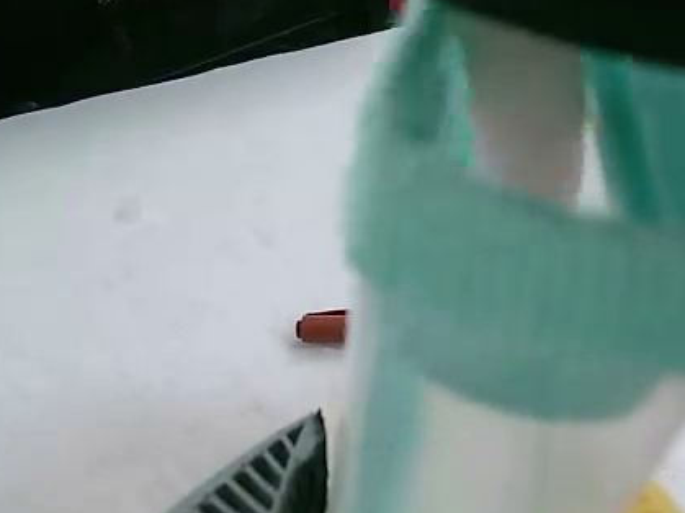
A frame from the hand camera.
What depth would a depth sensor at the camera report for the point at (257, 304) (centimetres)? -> 33.7 cm
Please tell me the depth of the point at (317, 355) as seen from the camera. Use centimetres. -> 31.2 cm
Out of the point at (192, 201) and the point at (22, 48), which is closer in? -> the point at (192, 201)
